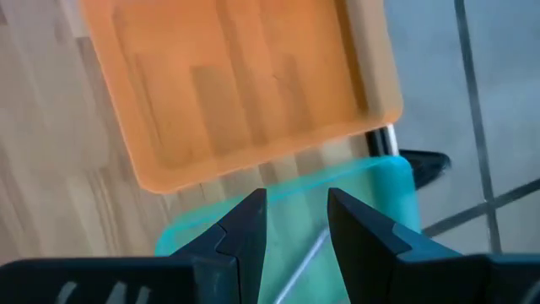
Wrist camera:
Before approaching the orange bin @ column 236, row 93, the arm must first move 5.3cm left and 1.2cm up.
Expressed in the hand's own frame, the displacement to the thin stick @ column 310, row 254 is 3.1cm right, 17.3cm down and 16.7cm forward.
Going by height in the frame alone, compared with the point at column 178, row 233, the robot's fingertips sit higher.
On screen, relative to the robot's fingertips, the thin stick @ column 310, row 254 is lower.
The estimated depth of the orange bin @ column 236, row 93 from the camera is 29.4cm.
